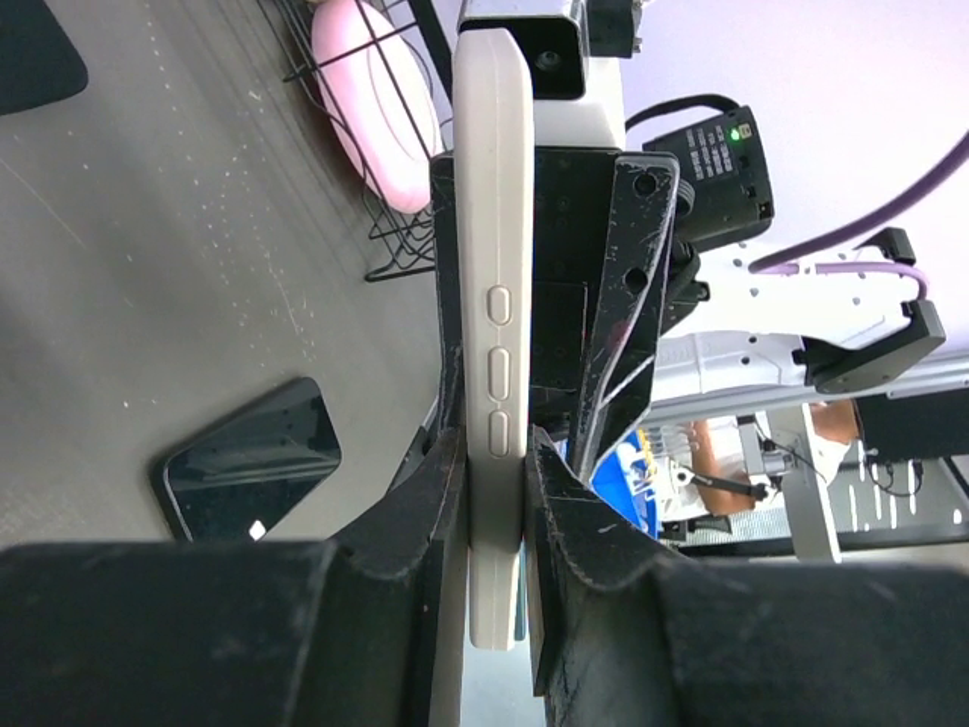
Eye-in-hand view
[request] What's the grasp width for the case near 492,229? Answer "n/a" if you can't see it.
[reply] around 12 millimetres
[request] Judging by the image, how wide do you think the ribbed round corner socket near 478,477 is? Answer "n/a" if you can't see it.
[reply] n/a
